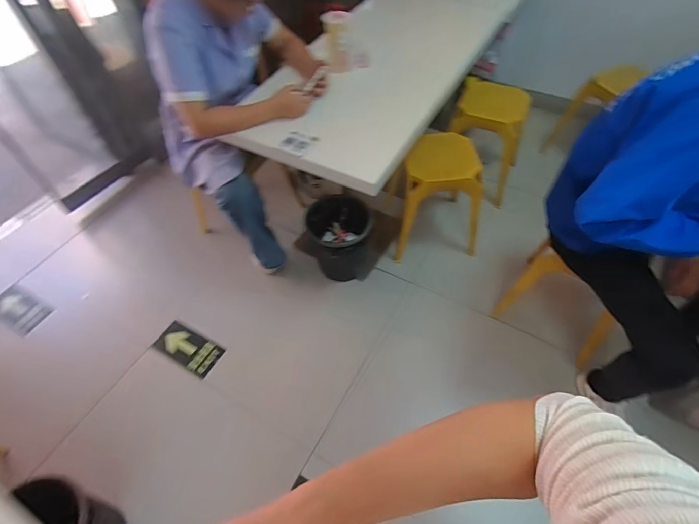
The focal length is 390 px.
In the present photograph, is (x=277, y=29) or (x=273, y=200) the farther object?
(x=273, y=200)

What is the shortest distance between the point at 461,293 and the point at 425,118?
29.26 inches

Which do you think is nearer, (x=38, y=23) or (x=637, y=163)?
(x=637, y=163)

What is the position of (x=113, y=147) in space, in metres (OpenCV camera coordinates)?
(-1.327, -0.647, 2.191)

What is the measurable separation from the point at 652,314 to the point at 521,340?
0.47 metres

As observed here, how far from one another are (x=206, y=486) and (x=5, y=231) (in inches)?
70.22

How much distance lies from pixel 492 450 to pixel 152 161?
2.41 m

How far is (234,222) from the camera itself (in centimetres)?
140.2

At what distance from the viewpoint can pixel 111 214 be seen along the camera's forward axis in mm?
2133

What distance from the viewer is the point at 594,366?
4.375 feet

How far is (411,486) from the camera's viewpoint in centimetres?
29.2

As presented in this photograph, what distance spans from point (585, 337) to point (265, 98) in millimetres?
1403

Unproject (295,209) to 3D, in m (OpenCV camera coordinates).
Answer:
(-0.265, -0.260, 1.909)

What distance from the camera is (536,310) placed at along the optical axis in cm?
147.5

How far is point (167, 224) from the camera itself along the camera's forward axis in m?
2.00

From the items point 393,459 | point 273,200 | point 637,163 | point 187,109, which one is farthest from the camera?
point 273,200

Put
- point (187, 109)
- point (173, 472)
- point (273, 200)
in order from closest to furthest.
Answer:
point (187, 109), point (173, 472), point (273, 200)

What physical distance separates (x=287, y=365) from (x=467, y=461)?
1301 millimetres

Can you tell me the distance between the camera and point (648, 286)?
111.8 centimetres

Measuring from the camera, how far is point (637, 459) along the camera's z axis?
215mm

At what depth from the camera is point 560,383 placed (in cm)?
143.8

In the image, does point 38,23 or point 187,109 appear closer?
point 187,109

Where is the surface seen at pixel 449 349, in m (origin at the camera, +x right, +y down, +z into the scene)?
(0.413, 0.363, 1.605)
